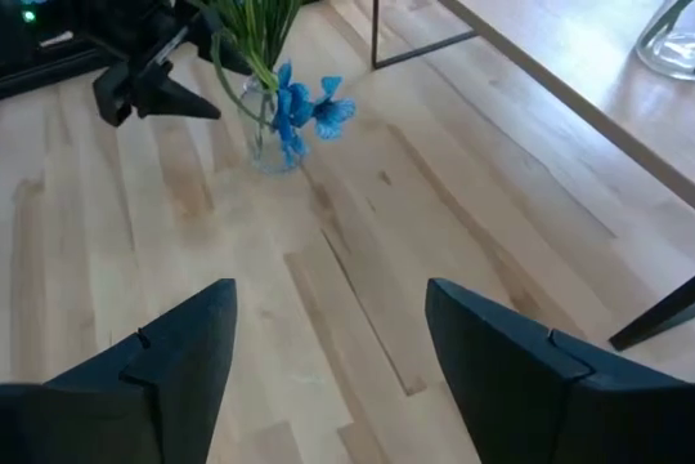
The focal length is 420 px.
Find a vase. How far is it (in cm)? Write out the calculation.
Pixel: (273, 161)
Endpoints: (244, 84), (282, 173)
Size in the image = √((282 - 244)² + (173 - 84)²) = 97 px
True size ≈ 9.8 cm
Distance from the camera = focal length × true size / size in the image = 420 × 9.8 / 97 = 42.4 cm
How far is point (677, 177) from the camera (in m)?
0.224
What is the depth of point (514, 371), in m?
0.070
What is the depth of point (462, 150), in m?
0.439
